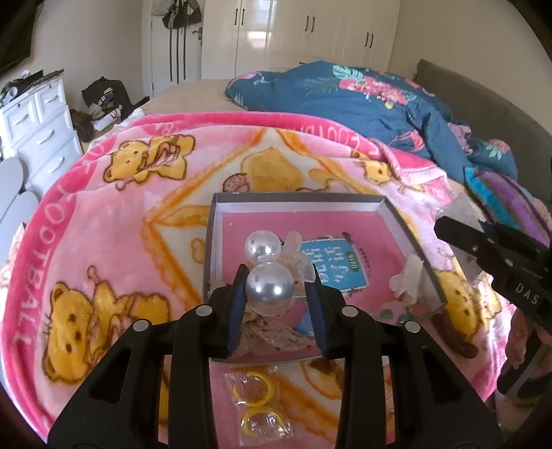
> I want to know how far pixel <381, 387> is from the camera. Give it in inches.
Close to 1.5 inches.
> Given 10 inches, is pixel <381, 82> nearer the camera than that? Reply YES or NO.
NO
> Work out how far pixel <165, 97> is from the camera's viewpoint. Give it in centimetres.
I'd estimate 86.3 centimetres.
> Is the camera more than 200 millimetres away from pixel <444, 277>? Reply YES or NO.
YES
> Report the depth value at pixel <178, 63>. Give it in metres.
2.163 metres, roughly.
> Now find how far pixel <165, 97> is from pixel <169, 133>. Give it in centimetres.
They're about 64.8 centimetres apart.
